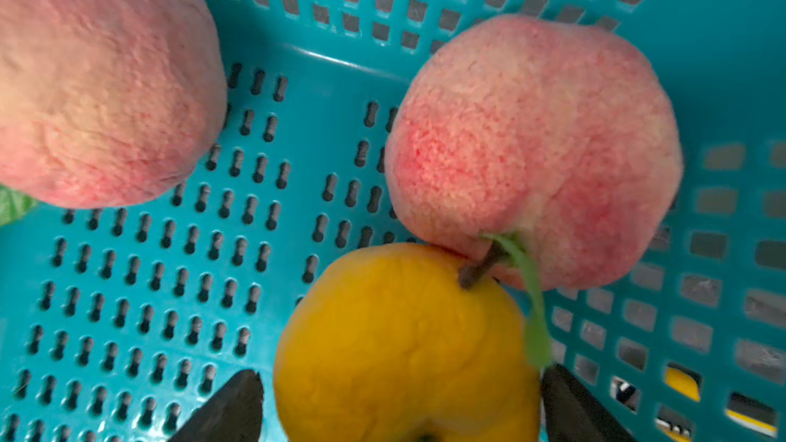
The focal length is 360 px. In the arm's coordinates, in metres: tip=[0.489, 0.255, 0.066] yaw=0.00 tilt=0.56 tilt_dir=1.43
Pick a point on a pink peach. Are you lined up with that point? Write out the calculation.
Pink peach: pixel (532, 148)
Going straight down, the gripper lands at: (402, 400)
Gap right in the image ≈ 0.025 m
Gap up in the image ≈ 0.058 m
Image right, in the arm's axes = (cos(yaw), sin(yaw)) = (cos(0.00), sin(0.00)) = (1.000, 0.000)
Image up, in the arm's axes = (-sin(yaw), cos(yaw)) = (0.000, 1.000)
Move = gap right × image right + gap up × image up = 0.025 × (1.000, 0.000) + 0.058 × (0.000, 1.000) = (0.025, 0.058) m
Goal = tip + move = (0.489, 0.255) + (0.025, 0.058) = (0.514, 0.313) m
Distance to move = √(0.025² + 0.058²) = 0.063 m
Lined up (within 0.02 m)? 0.063 ≥ 0.02, so no
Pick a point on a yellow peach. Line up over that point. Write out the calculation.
Yellow peach: pixel (405, 358)
Going straight down, the gripper lands at: (402, 400)
Gap right in the image ≈ -0.001 m
Gap up in the image ≈ 0.016 m
Image right, in the arm's axes = (cos(yaw), sin(yaw)) = (cos(0.00), sin(0.00)) = (1.000, 0.000)
Image up, in the arm's axes = (-sin(yaw), cos(yaw)) = (0.000, 1.000)
Move = gap right × image right + gap up × image up = -0.001 × (1.000, 0.000) + 0.016 × (0.000, 1.000) = (-0.001, 0.016) m
Goal = tip + move = (0.489, 0.255) + (-0.001, 0.016) = (0.488, 0.271) m
Distance to move = √((-0.001)² + 0.016²) = 0.016 m
Lined up before the move (within 0.02 m)? 0.016 < 0.02, so yes
